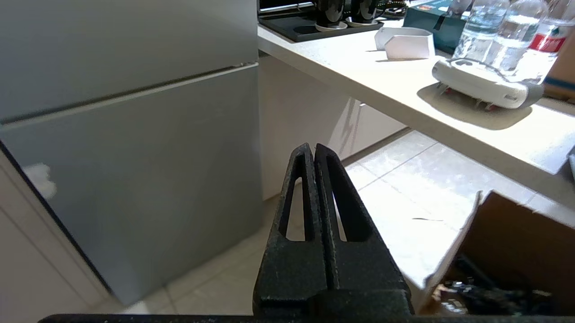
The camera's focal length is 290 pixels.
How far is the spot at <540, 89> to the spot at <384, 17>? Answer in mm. 765
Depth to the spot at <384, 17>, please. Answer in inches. 44.7
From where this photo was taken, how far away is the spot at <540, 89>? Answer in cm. 51.3
